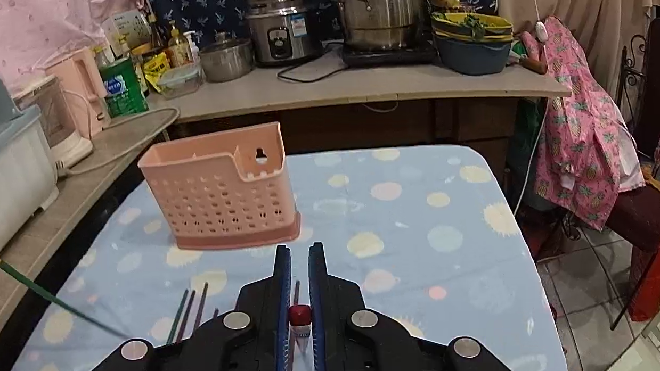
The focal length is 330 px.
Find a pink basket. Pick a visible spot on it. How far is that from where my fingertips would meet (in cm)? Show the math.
Where the fingertips would meet: at (303, 265), depth ≈ 12.9 cm
Pink basket: at (222, 192), depth ≈ 40.1 cm
Forward = object depth - fingertip depth = 40.1 - 12.9 = 27.2 cm
Right of the fingertips ≈ -9.7 cm
Down from the fingertips ≈ -1.4 cm
Total distance = sqrt(forward^2 + right^2 + down^2) = sqrt(27.2^2 + (-9.7)^2 + (-1.4)^2) = 28.9 cm
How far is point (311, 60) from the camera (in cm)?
107.0
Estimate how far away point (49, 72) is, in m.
0.67
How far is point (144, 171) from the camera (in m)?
0.39
